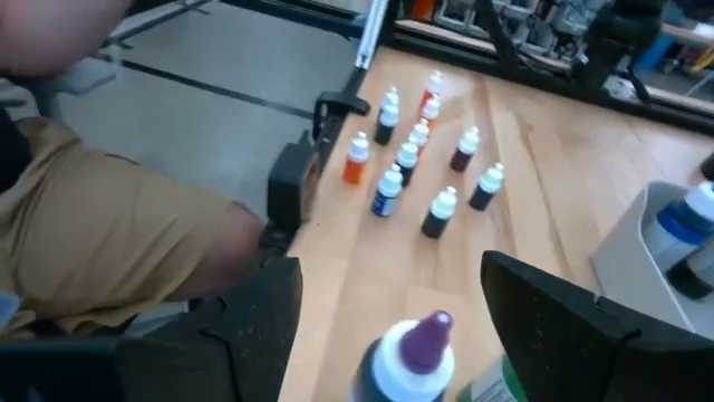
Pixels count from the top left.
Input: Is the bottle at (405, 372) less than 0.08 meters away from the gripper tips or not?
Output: Yep.
